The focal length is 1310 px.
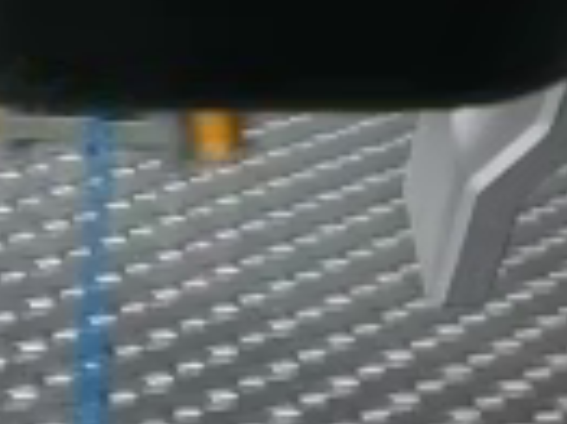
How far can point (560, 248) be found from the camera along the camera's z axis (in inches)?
21.10

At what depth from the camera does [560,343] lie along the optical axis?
1.602ft

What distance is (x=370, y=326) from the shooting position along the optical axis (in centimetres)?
46.1

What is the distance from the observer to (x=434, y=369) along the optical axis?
45.3 centimetres

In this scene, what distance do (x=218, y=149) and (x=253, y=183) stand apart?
0.02 meters

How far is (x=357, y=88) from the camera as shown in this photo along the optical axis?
9.5 cm

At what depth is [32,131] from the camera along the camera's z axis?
0.48 meters

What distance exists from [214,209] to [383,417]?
10.2cm

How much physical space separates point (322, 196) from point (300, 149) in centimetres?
3.0

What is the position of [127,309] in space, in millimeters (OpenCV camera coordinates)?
(-50, 32, 425)

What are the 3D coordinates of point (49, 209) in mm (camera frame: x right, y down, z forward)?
(-80, -1, 450)

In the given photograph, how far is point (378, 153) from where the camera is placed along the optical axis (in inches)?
21.57

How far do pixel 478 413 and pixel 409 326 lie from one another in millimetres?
40

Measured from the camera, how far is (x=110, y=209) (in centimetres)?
46.1

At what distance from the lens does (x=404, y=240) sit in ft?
1.66

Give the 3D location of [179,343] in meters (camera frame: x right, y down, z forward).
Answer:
(-0.033, 0.042, 0.421)

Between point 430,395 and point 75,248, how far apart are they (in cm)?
12.6

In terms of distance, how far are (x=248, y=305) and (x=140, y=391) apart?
6.3cm
